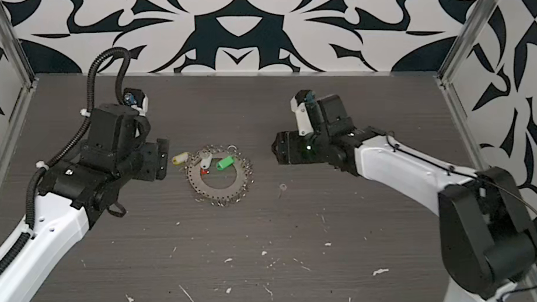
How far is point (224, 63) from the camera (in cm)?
124.5
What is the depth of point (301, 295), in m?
0.860
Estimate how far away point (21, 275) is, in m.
0.457
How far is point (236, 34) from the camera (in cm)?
117.7
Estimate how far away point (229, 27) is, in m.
1.155
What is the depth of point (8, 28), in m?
1.127
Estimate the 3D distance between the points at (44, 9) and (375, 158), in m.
0.869
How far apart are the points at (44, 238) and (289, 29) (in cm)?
86.0
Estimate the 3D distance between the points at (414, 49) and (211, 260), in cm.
79.8
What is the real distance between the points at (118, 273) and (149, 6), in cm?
62.8
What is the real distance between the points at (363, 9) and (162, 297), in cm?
83.2
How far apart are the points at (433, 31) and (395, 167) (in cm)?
70.4
